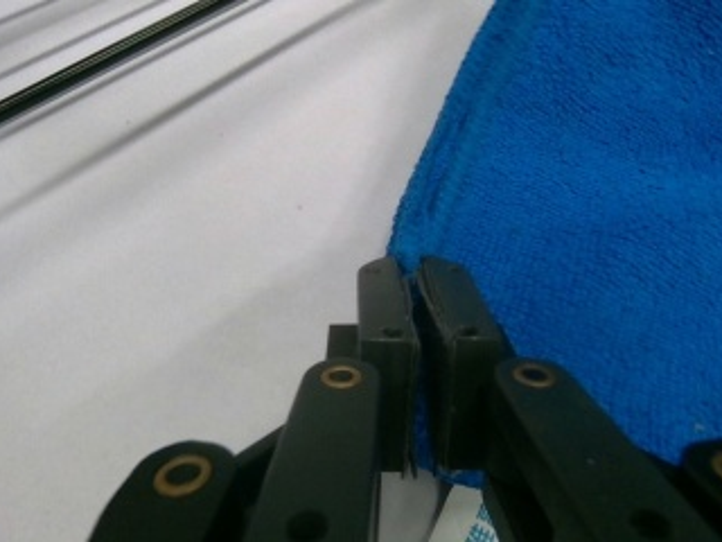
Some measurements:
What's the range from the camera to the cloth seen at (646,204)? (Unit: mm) 122 millimetres.
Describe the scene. A black two-fingered gripper is closed on the edge of a blue terry towel. The towel lies over a white surface with soft folds or shadows. A thin dark rod or strip crosses the top-left corner, and a bit of white material with blue print shows at the bottom.
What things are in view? Blue towel, black gripper, white surface, dark rod or strip, white piece with blue print
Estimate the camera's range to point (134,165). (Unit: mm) 127 millimetres.
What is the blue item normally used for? It is normally used for wiping or drying things.
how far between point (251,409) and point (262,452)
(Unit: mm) 43 millimetres.
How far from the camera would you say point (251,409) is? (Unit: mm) 107 millimetres.
